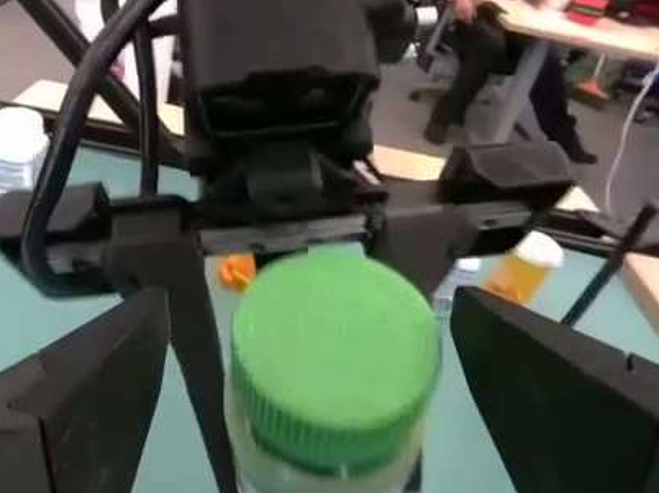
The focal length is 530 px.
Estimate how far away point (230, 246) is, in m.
0.176
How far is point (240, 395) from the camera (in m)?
0.095
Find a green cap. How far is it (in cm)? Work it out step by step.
Position in the image: (338, 344)
Opposite edges: (233, 357), (438, 364)
Size in pixels = √((438 − 233)² + (364 − 357)²) = 205 px
Actual size ≈ 3.6 cm
Distance from the camera = focal length × actual size ÷ size in pixels = 530 × 3.6 ÷ 205 = 9.3 cm
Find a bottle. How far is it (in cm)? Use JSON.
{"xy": [17, 148], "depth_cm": 43.1}
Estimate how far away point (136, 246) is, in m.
0.152
